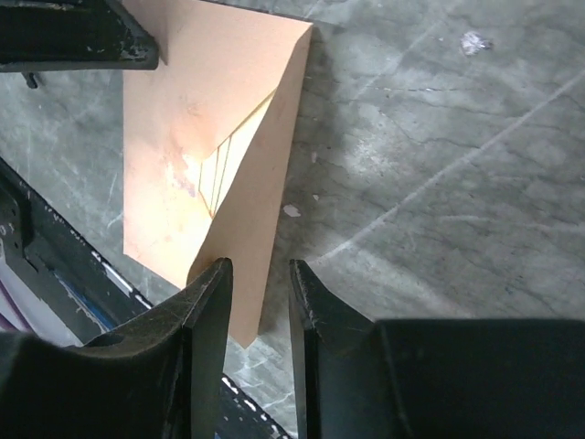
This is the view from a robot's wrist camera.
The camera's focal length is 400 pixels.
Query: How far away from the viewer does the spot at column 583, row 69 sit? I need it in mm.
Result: Around 111 mm.
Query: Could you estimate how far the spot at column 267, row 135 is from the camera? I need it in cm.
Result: Approximately 15.6 cm.
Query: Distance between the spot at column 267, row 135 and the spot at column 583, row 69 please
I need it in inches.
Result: Approximately 4.0 in.
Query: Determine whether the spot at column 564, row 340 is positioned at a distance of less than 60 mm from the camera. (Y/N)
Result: Y
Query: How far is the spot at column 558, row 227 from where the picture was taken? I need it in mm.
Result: It's roughly 127 mm from the lens.
